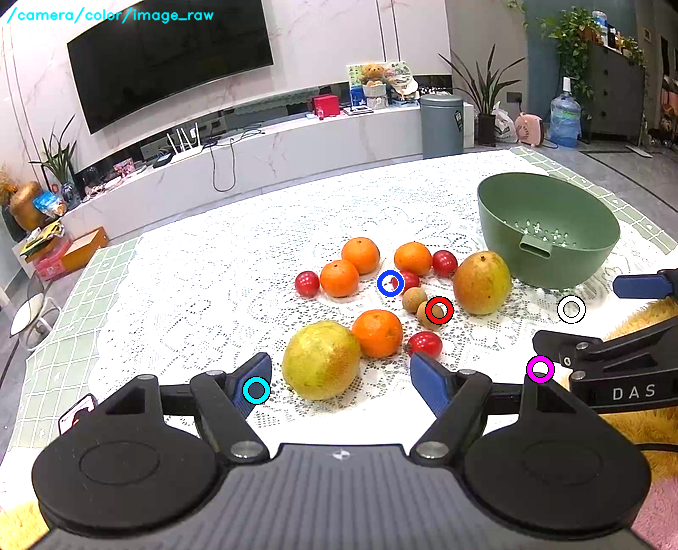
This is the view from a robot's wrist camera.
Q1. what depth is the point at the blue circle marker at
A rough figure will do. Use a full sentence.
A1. The camera sees the point at the blue circle marker at a depth of 0.38 m.

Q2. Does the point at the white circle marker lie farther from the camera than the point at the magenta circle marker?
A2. yes

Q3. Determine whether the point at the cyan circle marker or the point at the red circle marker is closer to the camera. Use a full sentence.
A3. In the comparison between the point at the cyan circle marker and the point at the red circle marker, the closer to the camera is the point at the cyan circle marker.

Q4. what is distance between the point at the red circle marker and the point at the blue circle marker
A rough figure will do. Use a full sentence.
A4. The actual distance between the point at the red circle marker and the point at the blue circle marker is close to 0.09 m.

